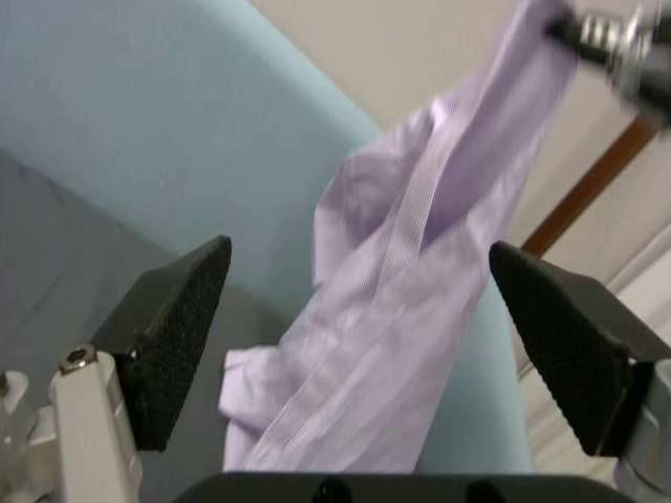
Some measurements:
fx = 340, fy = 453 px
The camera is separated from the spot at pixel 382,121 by 31.1 inches.
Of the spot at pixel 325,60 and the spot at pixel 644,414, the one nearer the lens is the spot at pixel 644,414.
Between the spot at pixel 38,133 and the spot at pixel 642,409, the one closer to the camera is the spot at pixel 642,409.
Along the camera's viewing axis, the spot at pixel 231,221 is 27.4 inches out.
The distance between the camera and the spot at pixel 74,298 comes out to 18.7 inches.
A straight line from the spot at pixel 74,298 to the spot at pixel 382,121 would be 25.1 inches long.
